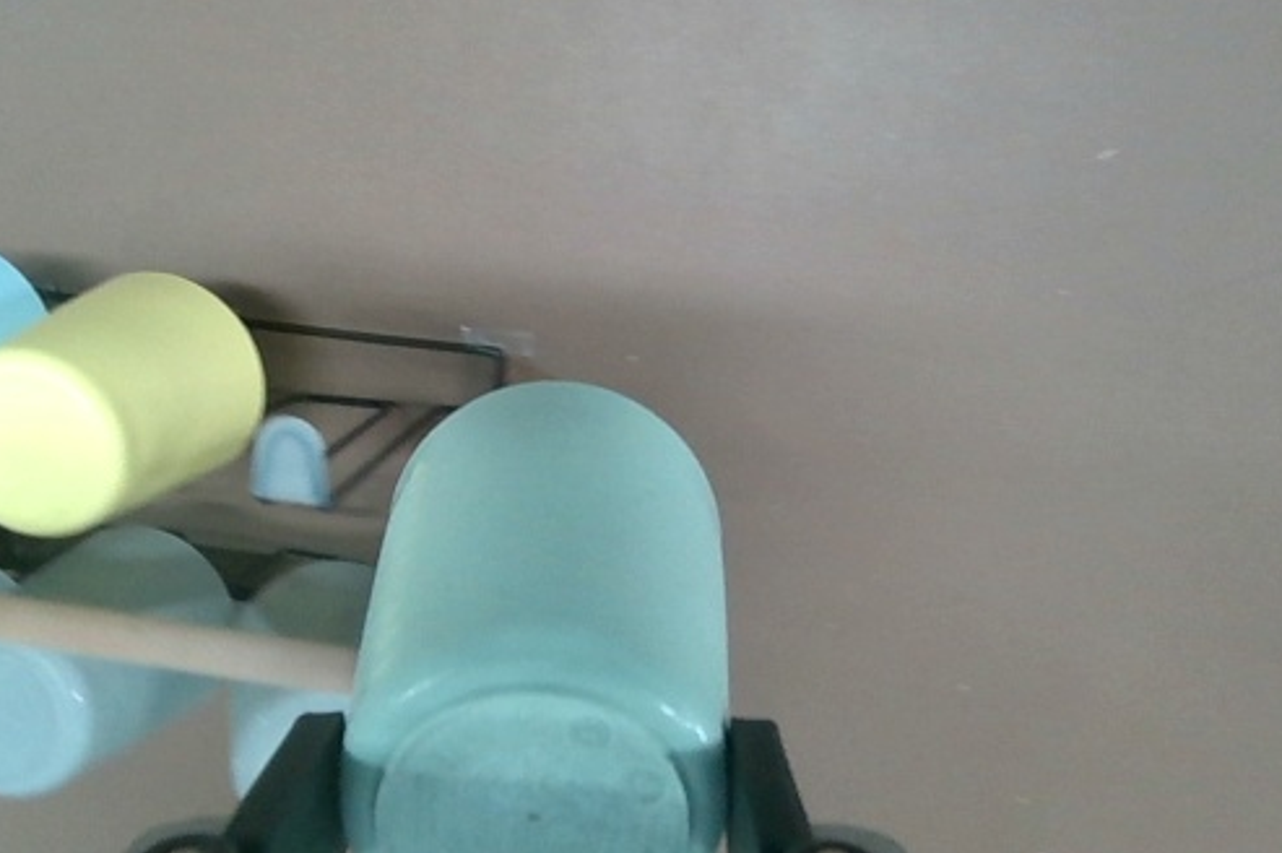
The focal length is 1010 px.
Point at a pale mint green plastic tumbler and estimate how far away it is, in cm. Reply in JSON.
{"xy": [536, 716], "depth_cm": 13.1}
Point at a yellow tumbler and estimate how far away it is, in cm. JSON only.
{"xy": [126, 396], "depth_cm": 29.6}
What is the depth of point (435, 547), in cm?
16.0
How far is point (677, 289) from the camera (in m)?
0.425
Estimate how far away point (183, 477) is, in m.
0.334
